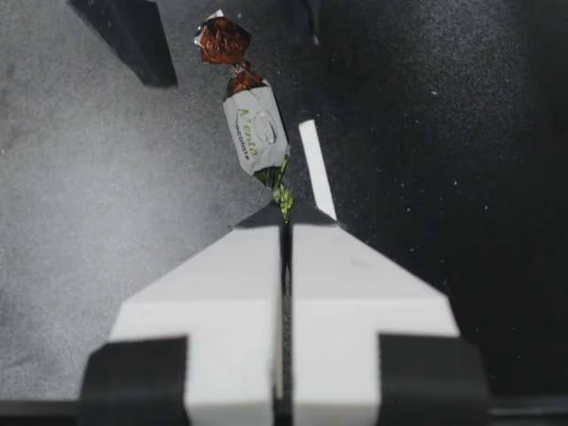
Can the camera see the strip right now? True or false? true
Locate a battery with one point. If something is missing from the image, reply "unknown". unknown
